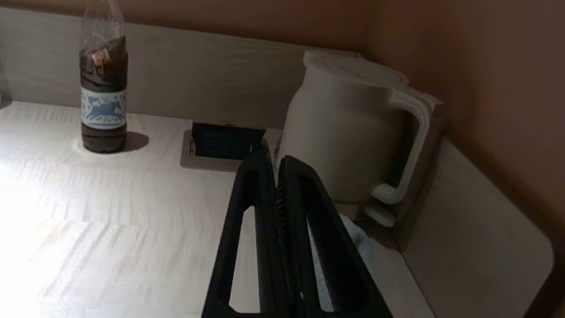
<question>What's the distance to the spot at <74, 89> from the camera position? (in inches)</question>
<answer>30.1 in</answer>
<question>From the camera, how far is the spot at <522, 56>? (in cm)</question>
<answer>42.8 cm</answer>
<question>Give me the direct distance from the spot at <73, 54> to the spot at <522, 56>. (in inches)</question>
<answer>25.0 in</answer>
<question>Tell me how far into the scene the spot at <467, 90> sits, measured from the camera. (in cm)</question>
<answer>50.0 cm</answer>
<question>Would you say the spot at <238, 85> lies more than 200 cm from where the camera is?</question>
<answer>Nope</answer>
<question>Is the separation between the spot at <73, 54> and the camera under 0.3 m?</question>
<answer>Nope</answer>
